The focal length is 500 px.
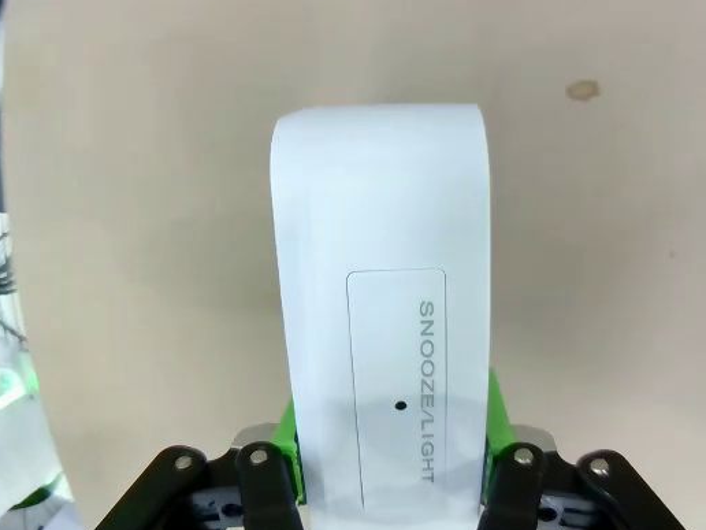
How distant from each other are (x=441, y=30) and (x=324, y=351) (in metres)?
0.18

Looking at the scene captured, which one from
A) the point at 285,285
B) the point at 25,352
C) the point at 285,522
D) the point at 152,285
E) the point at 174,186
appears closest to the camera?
the point at 285,522

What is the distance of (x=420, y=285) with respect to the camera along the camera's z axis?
0.332 ft

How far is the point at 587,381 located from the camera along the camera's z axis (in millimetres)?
254

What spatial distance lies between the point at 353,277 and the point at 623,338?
20.8cm

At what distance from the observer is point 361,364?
0.346 feet

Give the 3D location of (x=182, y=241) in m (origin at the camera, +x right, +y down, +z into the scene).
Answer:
(-0.097, -0.013, 0.272)

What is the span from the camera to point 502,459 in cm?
9.9

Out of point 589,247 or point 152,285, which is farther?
point 152,285

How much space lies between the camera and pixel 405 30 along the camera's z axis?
0.22 metres

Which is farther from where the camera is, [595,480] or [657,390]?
[657,390]

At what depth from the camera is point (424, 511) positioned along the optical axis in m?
0.11

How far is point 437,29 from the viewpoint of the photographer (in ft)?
0.71

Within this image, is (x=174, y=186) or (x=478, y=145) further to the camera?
(x=174, y=186)

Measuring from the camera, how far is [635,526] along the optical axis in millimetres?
74

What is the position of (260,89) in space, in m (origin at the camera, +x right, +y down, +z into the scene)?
(-0.047, -0.088, 0.239)

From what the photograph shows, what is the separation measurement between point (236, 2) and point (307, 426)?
214 mm

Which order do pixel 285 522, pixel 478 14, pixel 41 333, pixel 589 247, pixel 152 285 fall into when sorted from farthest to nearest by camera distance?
pixel 41 333 → pixel 152 285 → pixel 589 247 → pixel 478 14 → pixel 285 522

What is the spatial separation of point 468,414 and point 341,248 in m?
0.05

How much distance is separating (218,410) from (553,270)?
21.8 cm

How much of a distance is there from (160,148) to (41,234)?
118mm

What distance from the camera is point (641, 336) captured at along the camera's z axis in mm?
241

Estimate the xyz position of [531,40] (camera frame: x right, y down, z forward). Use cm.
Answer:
(8.4, -10.6, 20.9)
